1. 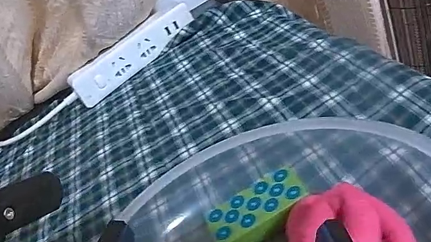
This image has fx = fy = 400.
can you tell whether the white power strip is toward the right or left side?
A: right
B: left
B
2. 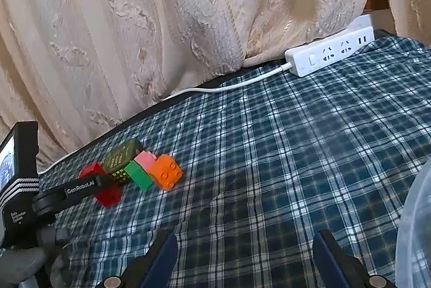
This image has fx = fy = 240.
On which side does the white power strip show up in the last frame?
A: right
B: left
A
